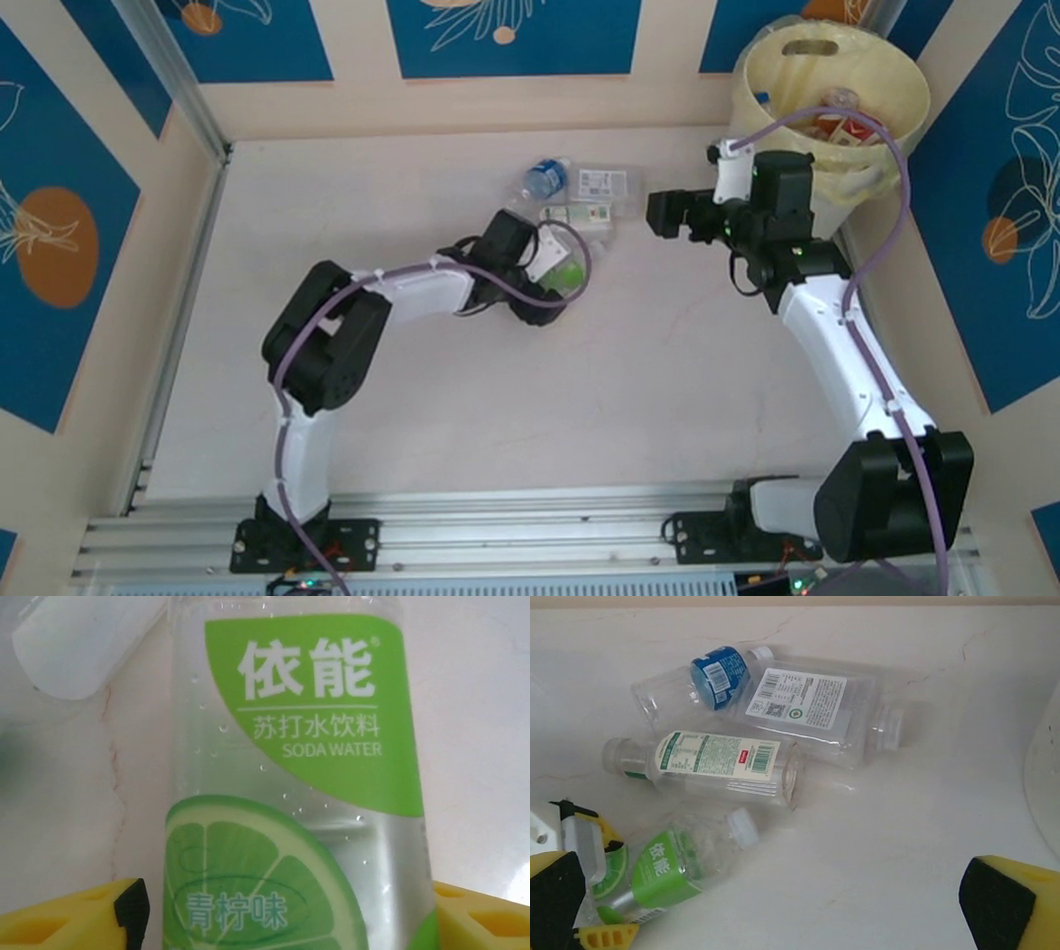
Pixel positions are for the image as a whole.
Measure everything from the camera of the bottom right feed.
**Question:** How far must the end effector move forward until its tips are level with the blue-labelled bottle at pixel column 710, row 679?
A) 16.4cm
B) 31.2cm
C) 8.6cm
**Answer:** B

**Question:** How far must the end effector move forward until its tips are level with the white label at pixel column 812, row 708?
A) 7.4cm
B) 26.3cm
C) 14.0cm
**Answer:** B

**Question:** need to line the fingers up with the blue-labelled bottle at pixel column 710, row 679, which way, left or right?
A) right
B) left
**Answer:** B

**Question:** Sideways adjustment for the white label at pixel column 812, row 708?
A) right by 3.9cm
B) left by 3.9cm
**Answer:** A

